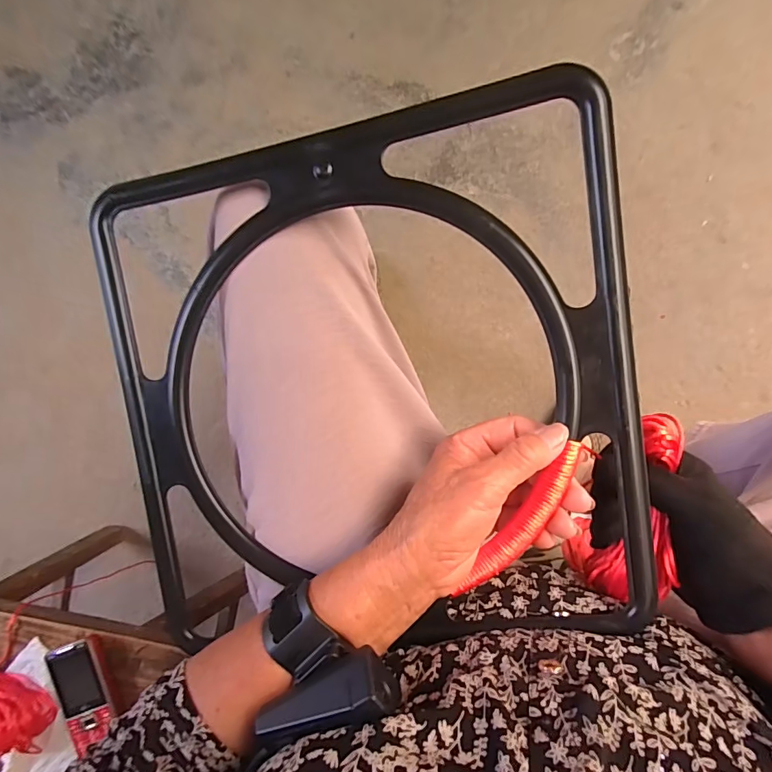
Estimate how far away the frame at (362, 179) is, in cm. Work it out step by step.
Opposite edges: (566, 65), (570, 628)
Real size ≈ 36.0 cm
Apparent size = √((570 − 566)² + (628 − 65)²) = 563 px
Focal length ≈ 450 px
Distance from the camera = focal length × real size ÷ apparent size = 450 × 36.0 ÷ 563 = 28.8 cm
